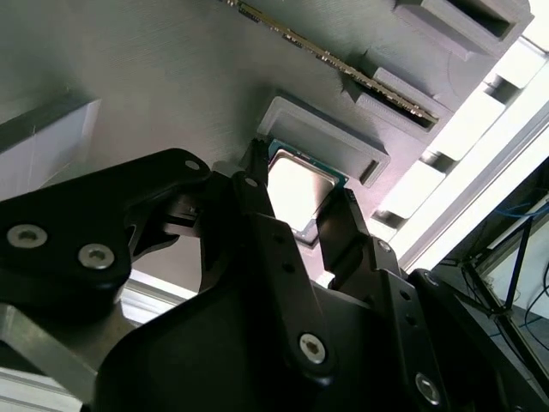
Of pixel column 260, row 174 and the cpu at pixel column 293, row 182, the one sitting further away is the cpu at pixel column 293, row 182.
As for pixel column 202, row 215 and pixel column 278, row 230, the farther away is pixel column 202, row 215.
Comparing pixel column 112, row 214 with the grey fixture at pixel column 172, row 77, the nearer to the camera is pixel column 112, row 214.
In camera coordinates, pixel column 352, row 269 has a depth of 126 millimeters.
